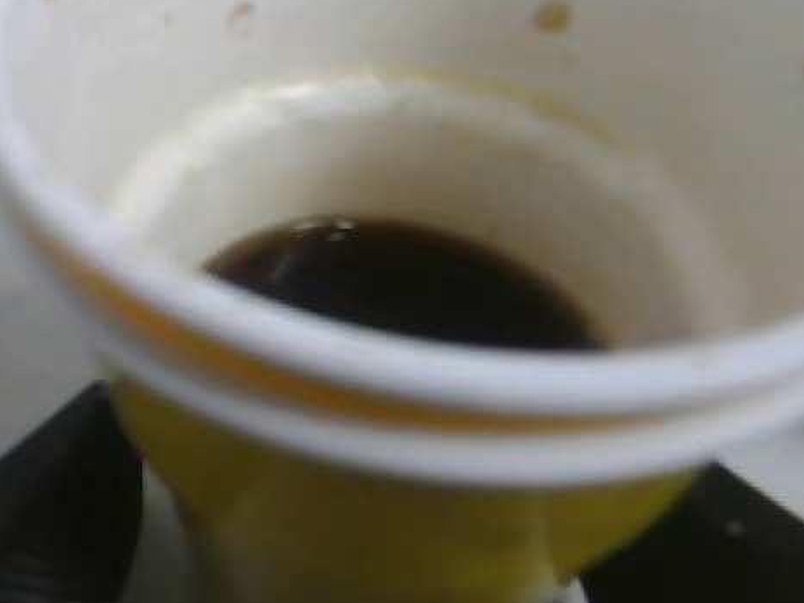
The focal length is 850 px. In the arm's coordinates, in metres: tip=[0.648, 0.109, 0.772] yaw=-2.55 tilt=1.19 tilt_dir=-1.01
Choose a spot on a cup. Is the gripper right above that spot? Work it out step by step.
Cup: pixel (560, 59)
Spot straight below the gripper: (341, 469)
Offset right in the image ~ 0.021 m
Offset up in the image ~ 0.021 m
Image right, in the arm's axes = (cos(yaw), sin(yaw)) = (cos(-2.55), sin(-2.55)) = (-0.830, -0.558)
Image up, in the arm's axes = (-sin(yaw), cos(yaw)) = (0.558, -0.830)
Move = offset right * image right + offset up * image up = 0.021 * (-0.830, -0.558) + 0.021 * (0.558, -0.830) = (-0.006, -0.029) m
Goal = tip + move = (0.648, 0.109) + (-0.006, -0.029) = (0.642, 0.080) m
Distance to move = sqrt((-0.006)**2 + (-0.029)**2) = 0.030 m
Lined up (within 0.02 m)? 0.030 >= 0.02, so no
